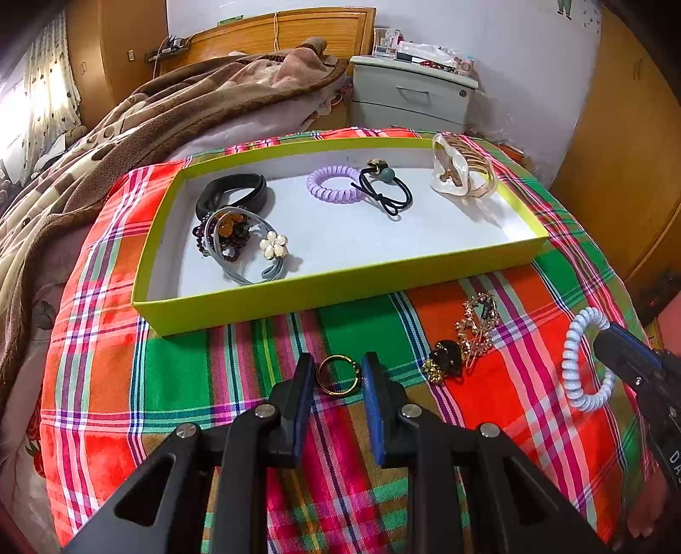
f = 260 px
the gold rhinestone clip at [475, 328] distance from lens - 13.8 centimetres
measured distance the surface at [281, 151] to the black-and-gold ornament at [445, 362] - 20.6 centimetres
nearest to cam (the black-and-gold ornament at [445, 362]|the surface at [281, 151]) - the black-and-gold ornament at [445, 362]
